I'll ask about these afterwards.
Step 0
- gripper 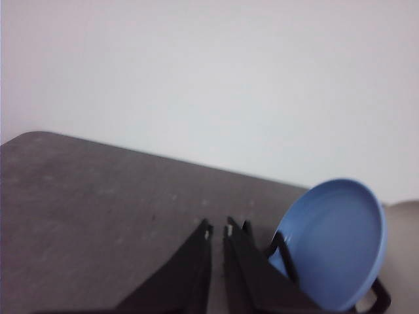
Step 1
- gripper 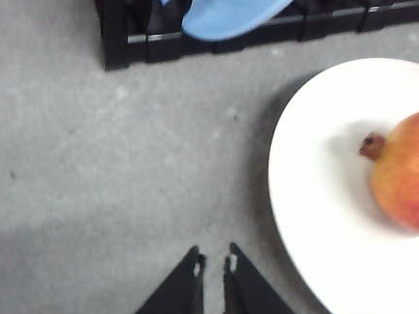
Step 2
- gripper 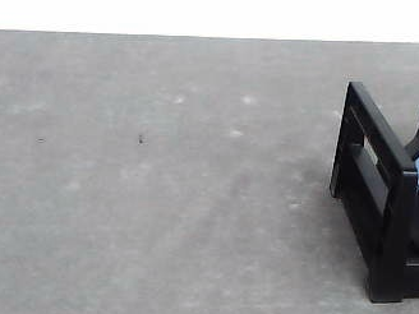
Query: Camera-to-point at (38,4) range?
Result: 704 mm.
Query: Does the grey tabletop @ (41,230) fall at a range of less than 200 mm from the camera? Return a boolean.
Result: False
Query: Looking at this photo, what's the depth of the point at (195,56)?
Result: 656 mm.
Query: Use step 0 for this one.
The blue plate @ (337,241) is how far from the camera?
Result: 402 mm.
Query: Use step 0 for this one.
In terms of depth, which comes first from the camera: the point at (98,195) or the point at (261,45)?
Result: The point at (98,195).
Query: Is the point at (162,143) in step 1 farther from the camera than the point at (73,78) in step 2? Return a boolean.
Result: False
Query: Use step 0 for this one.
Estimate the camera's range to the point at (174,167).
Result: 757 mm.
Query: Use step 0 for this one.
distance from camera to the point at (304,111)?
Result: 734 mm.
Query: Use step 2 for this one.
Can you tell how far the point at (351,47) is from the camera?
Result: 706 mm.
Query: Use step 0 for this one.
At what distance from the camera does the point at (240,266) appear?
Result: 87 mm.
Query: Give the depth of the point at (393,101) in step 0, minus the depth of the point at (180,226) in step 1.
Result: 455 mm.
